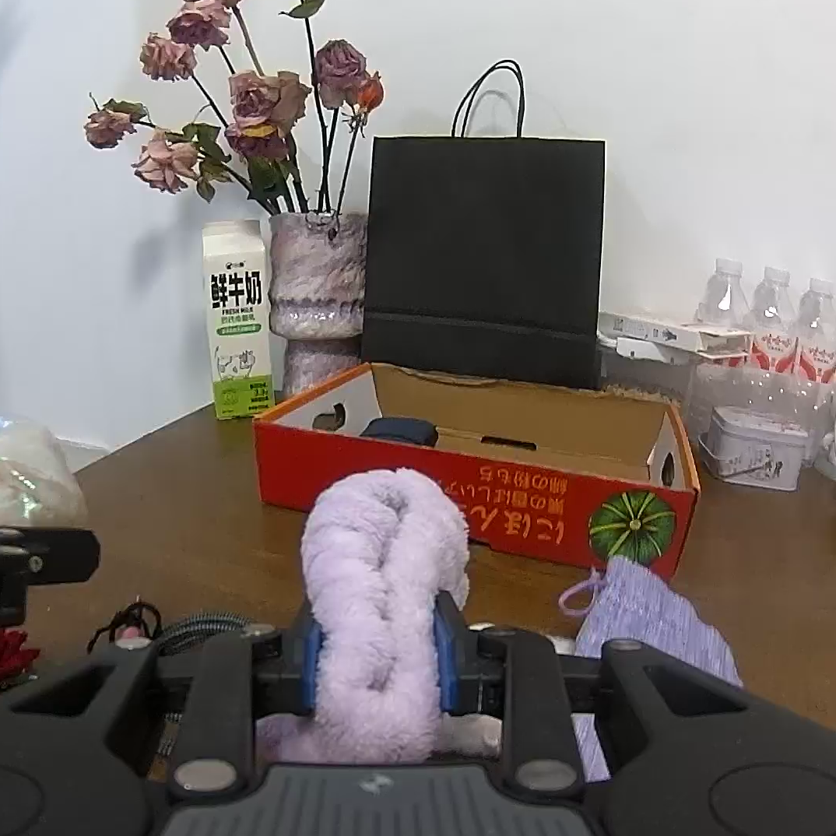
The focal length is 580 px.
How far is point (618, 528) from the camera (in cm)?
35.3
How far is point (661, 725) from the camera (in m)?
0.063
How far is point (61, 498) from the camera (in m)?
0.171
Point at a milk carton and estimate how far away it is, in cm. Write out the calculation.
Position in the image: (236, 264)
Opposite edges: (207, 321), (268, 317)
Size in pixels = √((268 - 207)² + (321 - 317)²) = 61 px
Physical size ≈ 7.0 cm
Depth = focal length × physical size / size in pixels = 580 × 7.0 / 61 = 66.6 cm
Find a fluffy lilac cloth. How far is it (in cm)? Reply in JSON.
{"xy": [383, 538], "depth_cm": 14.1}
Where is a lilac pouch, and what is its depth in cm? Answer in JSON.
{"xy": [634, 605], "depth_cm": 22.2}
